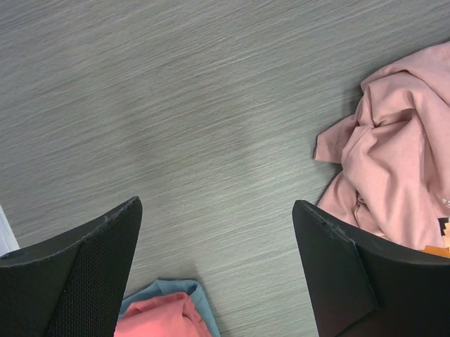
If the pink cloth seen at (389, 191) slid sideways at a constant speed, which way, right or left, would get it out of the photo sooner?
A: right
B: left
A: right
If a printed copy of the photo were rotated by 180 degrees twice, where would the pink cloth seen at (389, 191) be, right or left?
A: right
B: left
A: right
